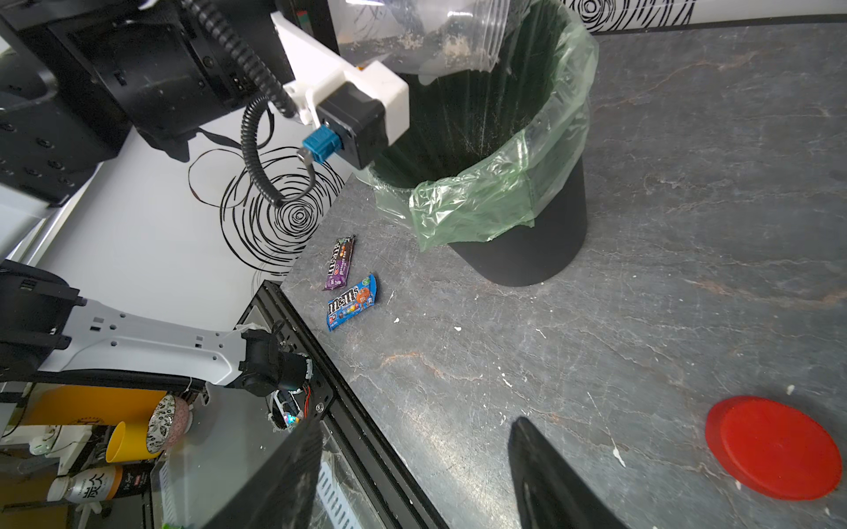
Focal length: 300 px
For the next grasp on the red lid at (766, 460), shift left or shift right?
right
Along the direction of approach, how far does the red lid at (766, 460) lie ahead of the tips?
3.3 in
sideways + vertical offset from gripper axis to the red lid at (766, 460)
right: 10.8 in, then down: 5.7 in
